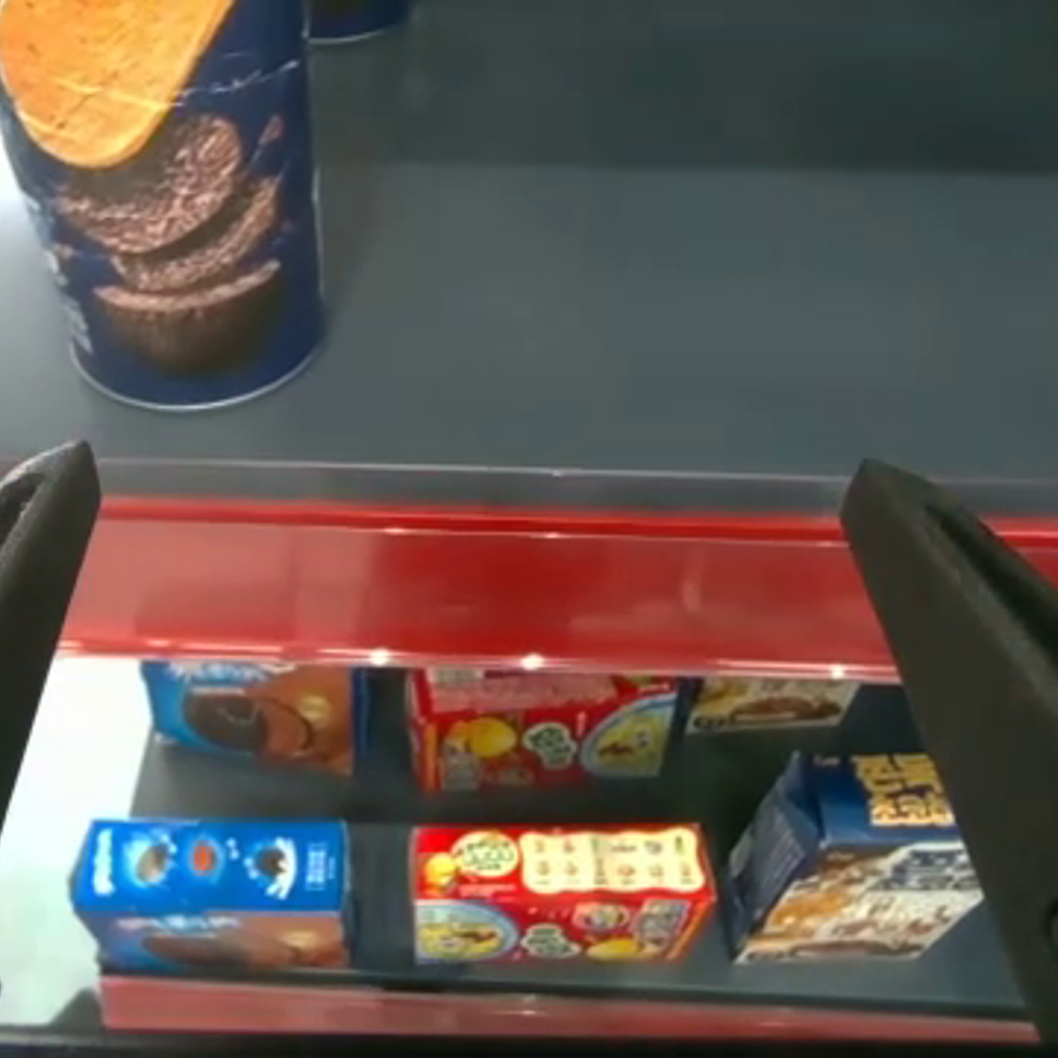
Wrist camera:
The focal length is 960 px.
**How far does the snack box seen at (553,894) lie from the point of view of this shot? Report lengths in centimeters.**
46.4

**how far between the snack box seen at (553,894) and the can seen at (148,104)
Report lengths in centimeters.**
40.0

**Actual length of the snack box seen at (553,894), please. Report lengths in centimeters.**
14.4

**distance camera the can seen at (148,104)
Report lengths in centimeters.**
18.1

